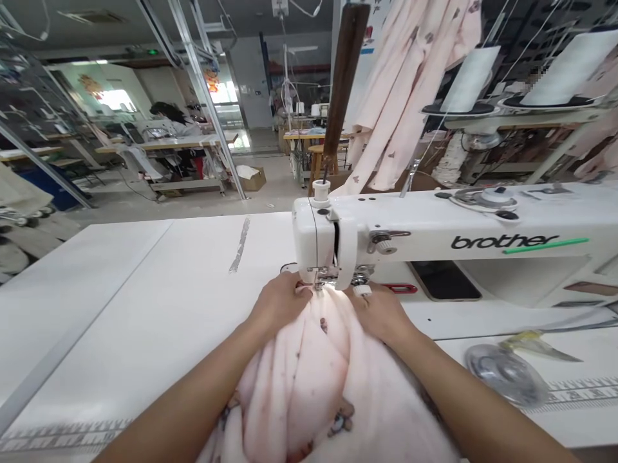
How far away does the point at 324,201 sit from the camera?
0.192m

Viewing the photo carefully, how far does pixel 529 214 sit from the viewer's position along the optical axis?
0.597ft

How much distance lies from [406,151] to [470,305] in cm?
75.4

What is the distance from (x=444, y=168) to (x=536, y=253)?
261.7cm

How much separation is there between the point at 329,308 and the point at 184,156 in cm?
339.0

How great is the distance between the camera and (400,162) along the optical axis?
82.9 centimetres

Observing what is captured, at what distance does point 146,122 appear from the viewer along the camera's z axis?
1717 millimetres

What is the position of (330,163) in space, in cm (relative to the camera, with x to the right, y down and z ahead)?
(1.6, -7.0, 15.4)

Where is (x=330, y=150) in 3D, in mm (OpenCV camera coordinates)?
(16, -81, 151)

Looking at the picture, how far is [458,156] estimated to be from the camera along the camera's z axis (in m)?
2.212

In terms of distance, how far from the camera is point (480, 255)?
19.9 centimetres

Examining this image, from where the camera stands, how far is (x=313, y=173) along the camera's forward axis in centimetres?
188.6

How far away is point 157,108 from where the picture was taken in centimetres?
188.5

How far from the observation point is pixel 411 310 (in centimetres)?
31.6

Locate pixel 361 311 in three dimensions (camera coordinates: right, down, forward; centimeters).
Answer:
(6.5, 13.4, 26.0)

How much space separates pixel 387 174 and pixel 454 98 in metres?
0.496
